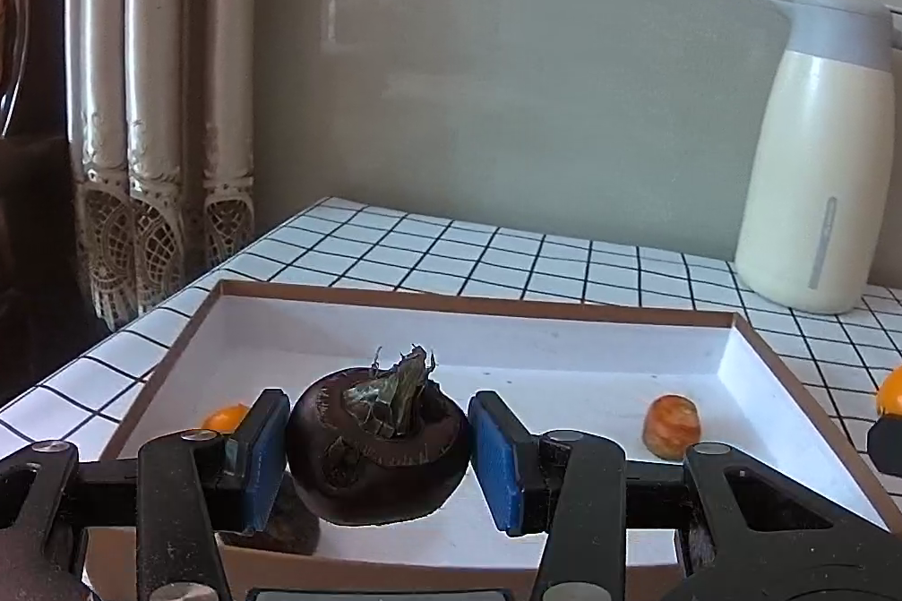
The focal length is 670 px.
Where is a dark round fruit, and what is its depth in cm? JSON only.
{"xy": [377, 455], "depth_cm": 12.4}
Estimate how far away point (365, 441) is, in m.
0.126
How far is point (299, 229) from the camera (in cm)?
64.5
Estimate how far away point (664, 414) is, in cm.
32.5
